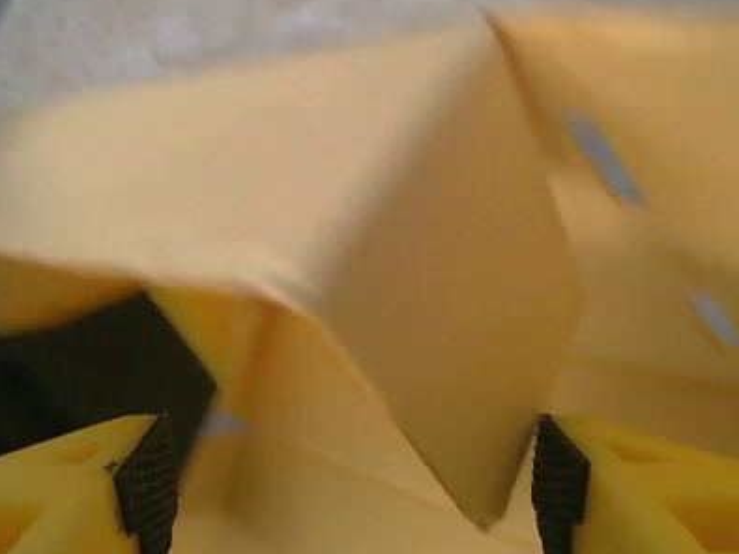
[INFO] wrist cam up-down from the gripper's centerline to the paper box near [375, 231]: up by 38 millimetres
